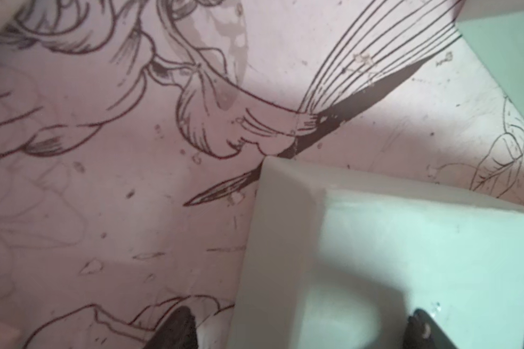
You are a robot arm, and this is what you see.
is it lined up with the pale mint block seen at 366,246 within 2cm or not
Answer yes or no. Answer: No.
